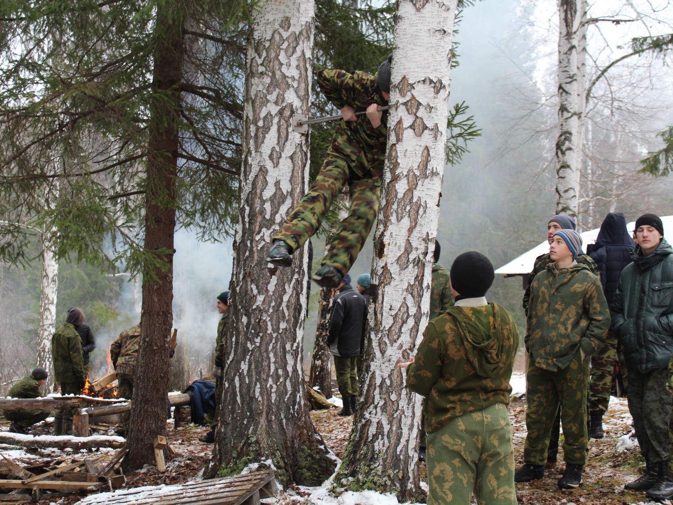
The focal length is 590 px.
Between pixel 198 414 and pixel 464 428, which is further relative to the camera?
pixel 198 414

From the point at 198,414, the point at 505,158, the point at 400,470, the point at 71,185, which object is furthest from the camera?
the point at 505,158

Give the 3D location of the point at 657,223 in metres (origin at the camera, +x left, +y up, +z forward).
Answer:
(-2.55, 0.23, 4.71)

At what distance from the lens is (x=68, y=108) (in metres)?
6.28

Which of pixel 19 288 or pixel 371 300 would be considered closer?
pixel 371 300

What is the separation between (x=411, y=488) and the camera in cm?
384

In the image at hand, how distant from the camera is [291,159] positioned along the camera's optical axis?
4.94 m

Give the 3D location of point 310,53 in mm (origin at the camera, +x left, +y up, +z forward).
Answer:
(225, 1733, 5147)

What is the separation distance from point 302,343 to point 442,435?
2.17m

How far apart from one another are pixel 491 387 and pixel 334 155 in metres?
2.17

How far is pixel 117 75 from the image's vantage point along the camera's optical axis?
6239 mm

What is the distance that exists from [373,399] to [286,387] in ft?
3.52

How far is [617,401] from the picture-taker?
8833 mm

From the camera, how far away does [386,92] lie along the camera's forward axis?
430 cm

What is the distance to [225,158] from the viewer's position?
23.7 feet

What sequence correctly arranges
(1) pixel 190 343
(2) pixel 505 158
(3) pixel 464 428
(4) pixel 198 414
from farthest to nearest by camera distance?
(2) pixel 505 158 → (1) pixel 190 343 → (4) pixel 198 414 → (3) pixel 464 428

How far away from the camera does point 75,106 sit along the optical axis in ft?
20.5

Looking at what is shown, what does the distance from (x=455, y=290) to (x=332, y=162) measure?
1686 mm

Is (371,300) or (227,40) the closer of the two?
(371,300)

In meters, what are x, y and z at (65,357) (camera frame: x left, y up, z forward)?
(4.56, -1.76, 9.87)

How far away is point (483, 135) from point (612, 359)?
3671cm

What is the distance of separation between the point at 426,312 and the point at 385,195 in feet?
2.75

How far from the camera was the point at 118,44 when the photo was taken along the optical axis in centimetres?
654
